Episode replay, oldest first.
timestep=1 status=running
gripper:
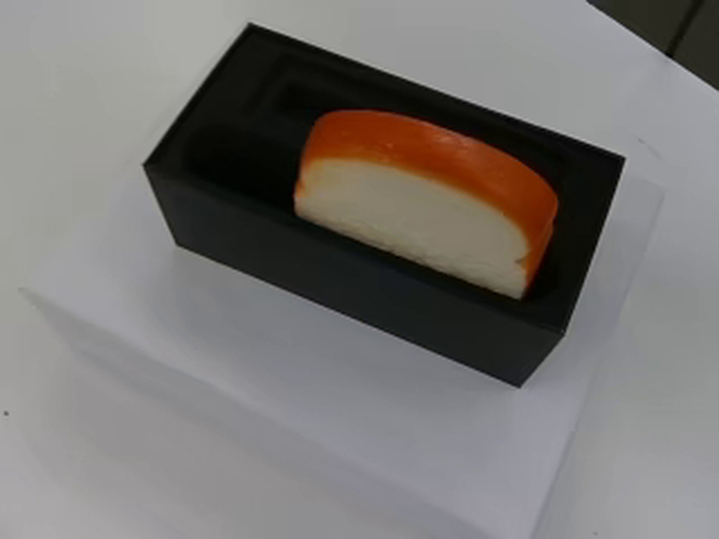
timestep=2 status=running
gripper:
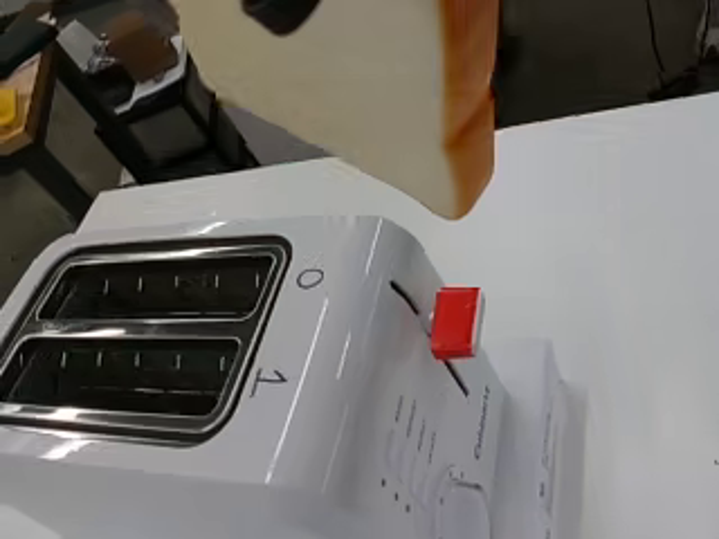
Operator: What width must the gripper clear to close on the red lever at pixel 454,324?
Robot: 2.1 cm
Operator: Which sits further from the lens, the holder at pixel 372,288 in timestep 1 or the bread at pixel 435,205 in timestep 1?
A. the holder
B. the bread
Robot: A
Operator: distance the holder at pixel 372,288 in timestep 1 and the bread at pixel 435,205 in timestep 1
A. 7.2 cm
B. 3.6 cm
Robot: A
